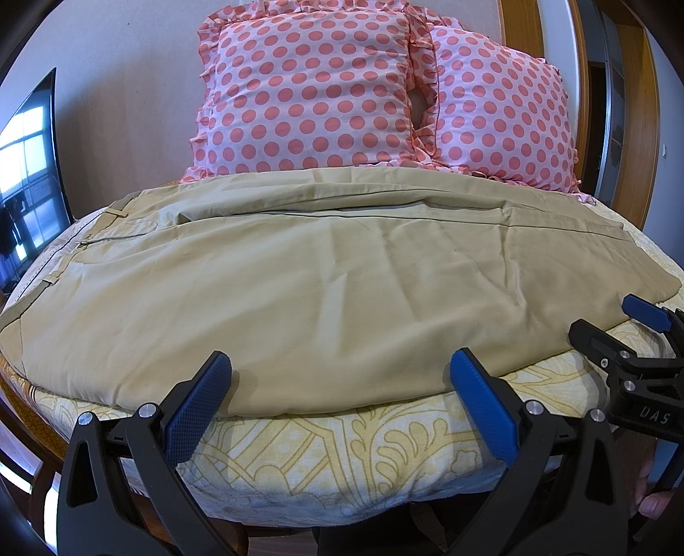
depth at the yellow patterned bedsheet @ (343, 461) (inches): 3.3
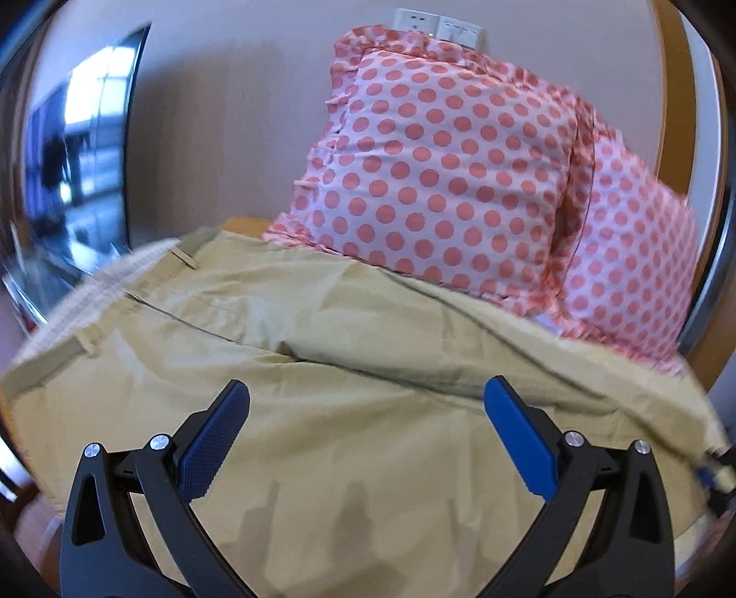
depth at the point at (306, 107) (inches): 18.3
